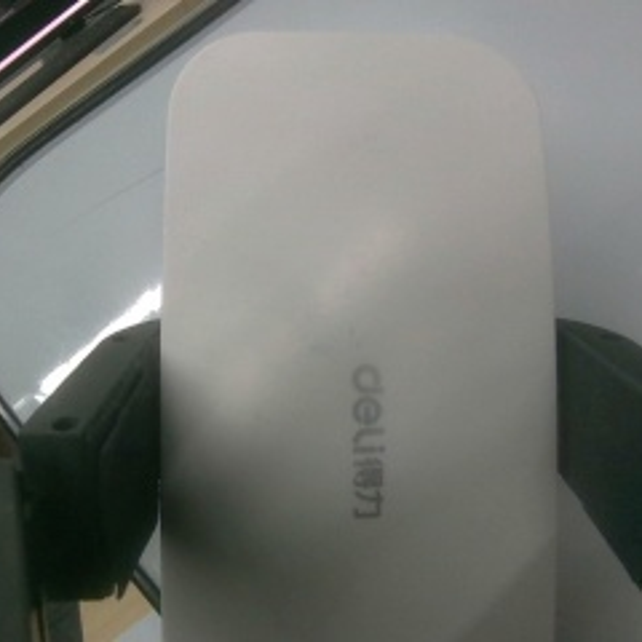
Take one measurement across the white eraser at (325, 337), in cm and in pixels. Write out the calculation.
Physical size ~ 5.9 cm
Endpoints: (161, 337), (555, 337)
Size in the image = 555 - 161 = 394 px
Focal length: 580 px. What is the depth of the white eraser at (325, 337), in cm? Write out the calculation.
Depth = focal length * physical size / size in the image = 580 * 5.9 / 394 = 8.7 cm
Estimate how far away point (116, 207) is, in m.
0.118
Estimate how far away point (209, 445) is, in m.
0.085
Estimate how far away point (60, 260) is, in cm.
11.7
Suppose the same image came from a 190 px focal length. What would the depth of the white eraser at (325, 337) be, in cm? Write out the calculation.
Depth = focal length * physical size / size in the image = 190 * 5.9 / 394 = 2.8 cm
